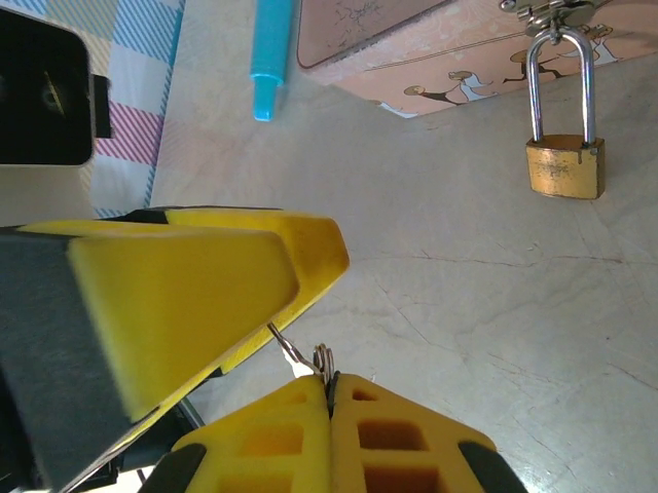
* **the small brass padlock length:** 7 cm
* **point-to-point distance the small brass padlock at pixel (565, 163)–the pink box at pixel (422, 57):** 8 cm
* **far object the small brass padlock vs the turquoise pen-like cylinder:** The turquoise pen-like cylinder
